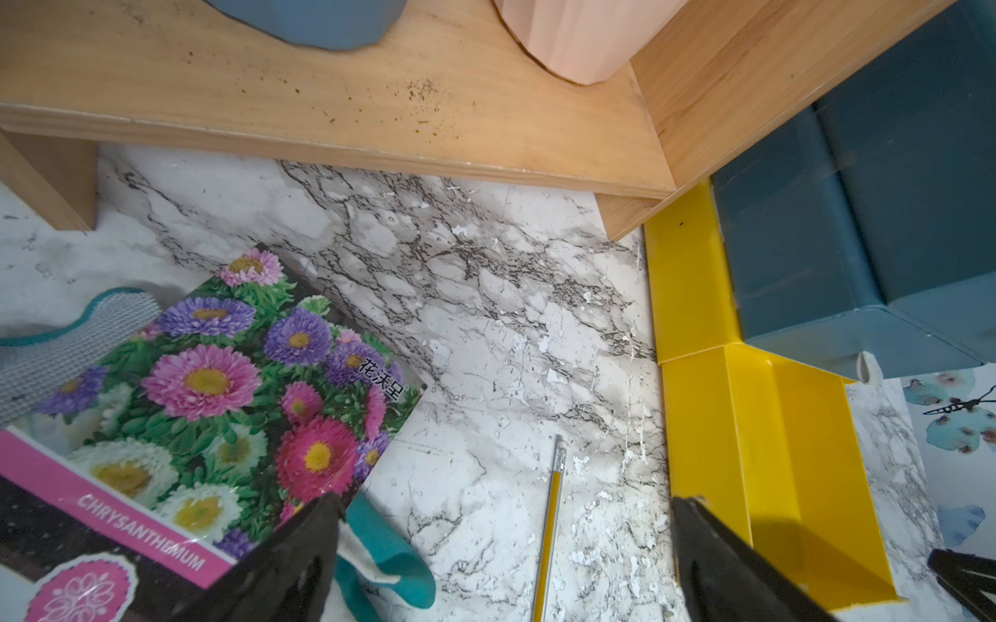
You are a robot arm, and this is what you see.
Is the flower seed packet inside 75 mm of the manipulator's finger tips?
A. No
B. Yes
A.
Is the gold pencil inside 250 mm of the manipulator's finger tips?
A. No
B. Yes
B.
